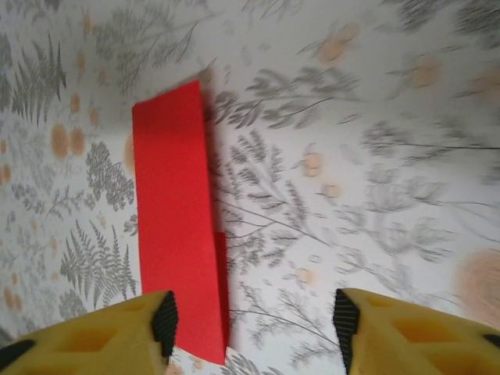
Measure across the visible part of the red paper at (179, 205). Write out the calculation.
True size ≈ 19.5 cm
Edges: (174, 90), (187, 351)
Size in pixels = √((187 - 174)² + (351 - 90)²) = 261 px
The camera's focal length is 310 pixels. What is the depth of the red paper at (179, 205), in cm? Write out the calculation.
Depth = focal length × true size / size in pixels = 310 × 19.5 / 261 = 23.2 cm
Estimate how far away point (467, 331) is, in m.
0.06
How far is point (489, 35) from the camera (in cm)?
12.6
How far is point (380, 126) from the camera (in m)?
0.15
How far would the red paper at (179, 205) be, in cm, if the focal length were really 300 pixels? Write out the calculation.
Depth = focal length × true size / size in pixels = 300 × 19.5 / 261 = 22.4 cm
